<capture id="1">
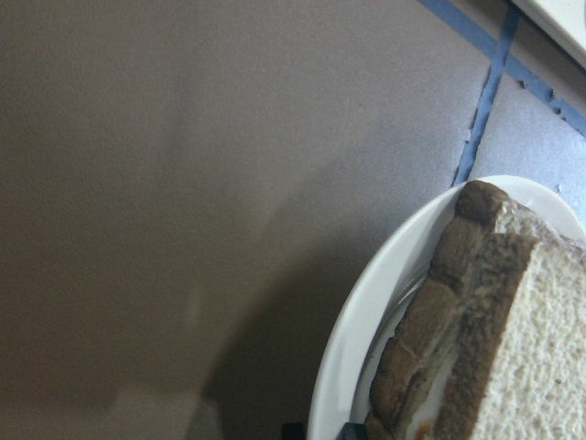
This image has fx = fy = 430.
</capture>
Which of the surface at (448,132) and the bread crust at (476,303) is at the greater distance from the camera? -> surface at (448,132)
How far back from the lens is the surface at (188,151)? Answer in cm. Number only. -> 14.5
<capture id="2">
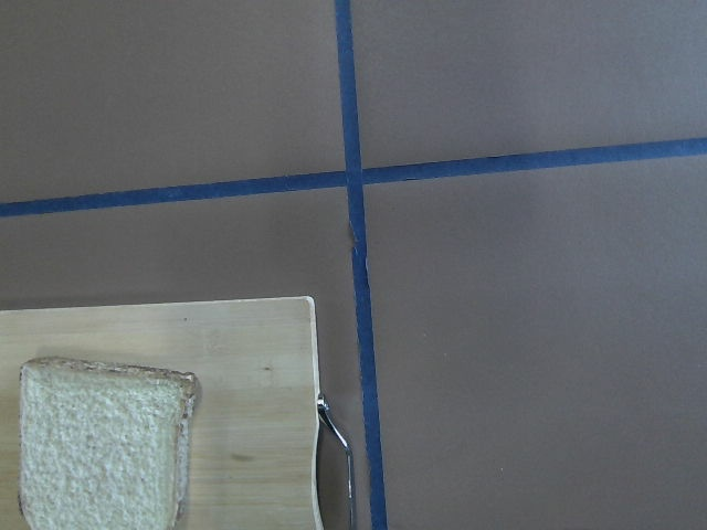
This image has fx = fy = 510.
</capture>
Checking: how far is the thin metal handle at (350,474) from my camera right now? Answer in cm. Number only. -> 33.1
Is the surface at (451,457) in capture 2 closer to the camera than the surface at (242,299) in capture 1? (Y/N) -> N
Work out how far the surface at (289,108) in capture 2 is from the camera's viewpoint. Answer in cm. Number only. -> 33.8
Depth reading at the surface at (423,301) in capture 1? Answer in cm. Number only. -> 15.3
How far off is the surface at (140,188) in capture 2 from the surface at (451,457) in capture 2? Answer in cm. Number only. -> 27.2
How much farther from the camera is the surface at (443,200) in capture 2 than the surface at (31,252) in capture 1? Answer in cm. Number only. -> 20.2
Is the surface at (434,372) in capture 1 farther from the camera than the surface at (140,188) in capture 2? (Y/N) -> N
